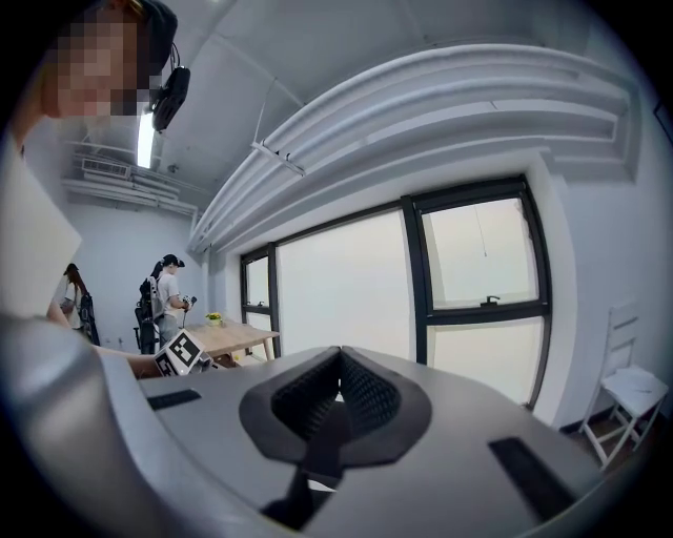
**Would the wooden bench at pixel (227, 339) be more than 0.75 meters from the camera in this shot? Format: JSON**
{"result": true}

